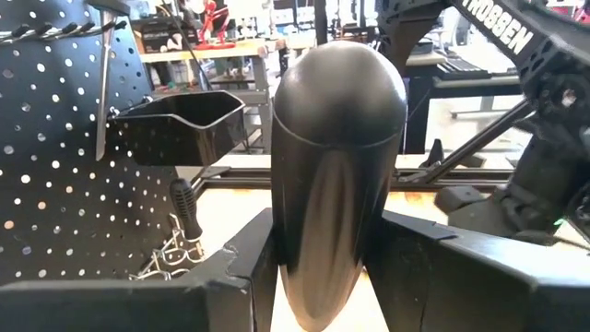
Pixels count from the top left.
How far is the spot at column 7, row 127 from me, looking through this camera?
8.6 inches
Quick check: how far is the spot at column 352, row 147 from the black-handled screwdriver at column 339, row 175?
0.3 inches
Which is the more distant of the black-handled screwdriver at column 339, row 175 and the spot at column 174, row 266?
The spot at column 174, row 266
Is the spot at column 201, row 132 or the spot at column 359, row 247 the nearer one?
The spot at column 359, row 247
what is distance of the spot at column 352, row 147 to the camera
2.5 inches
